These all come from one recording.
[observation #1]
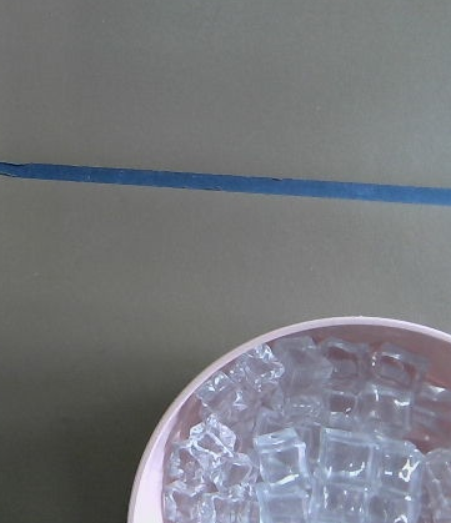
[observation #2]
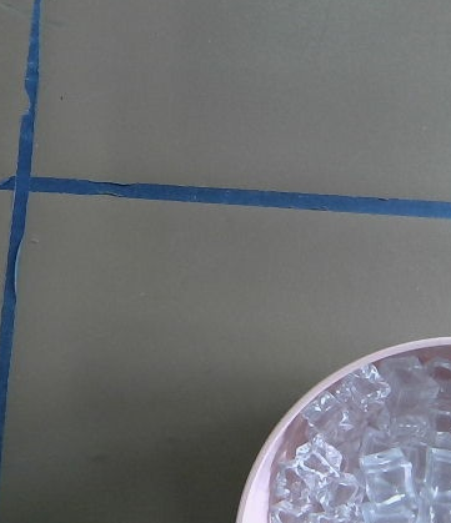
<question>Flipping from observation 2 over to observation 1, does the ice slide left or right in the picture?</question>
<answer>left</answer>
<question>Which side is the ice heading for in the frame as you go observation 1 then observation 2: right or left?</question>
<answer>right</answer>
